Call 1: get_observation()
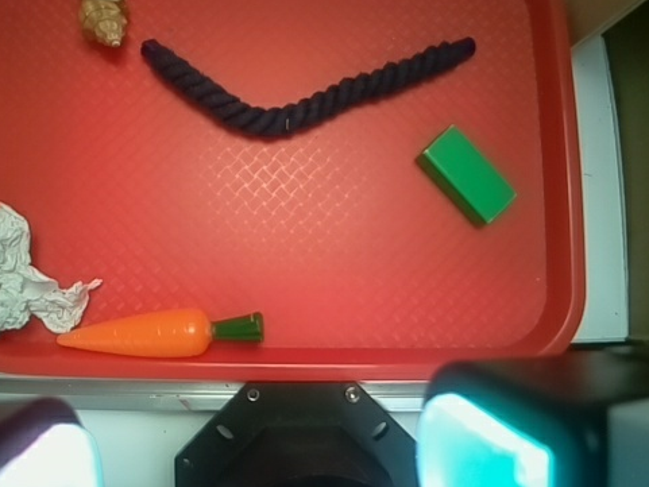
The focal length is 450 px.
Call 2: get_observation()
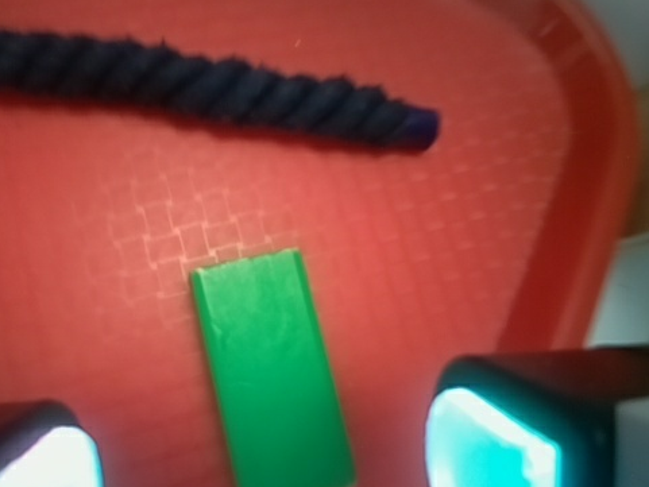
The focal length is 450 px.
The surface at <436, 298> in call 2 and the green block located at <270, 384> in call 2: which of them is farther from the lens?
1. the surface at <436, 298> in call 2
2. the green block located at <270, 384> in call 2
1
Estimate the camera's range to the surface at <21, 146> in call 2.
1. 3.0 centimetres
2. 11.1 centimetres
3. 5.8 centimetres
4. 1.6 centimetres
2
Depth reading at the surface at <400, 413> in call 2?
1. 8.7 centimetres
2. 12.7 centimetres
2
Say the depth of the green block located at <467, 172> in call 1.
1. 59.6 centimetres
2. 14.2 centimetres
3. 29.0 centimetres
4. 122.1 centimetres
3
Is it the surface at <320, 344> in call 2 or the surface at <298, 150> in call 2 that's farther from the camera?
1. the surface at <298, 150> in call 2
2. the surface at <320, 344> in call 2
1
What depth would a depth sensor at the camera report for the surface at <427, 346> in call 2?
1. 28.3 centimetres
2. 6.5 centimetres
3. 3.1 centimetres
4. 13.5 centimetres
4
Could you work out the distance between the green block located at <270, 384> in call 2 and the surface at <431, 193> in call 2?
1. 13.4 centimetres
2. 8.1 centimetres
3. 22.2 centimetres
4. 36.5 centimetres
2
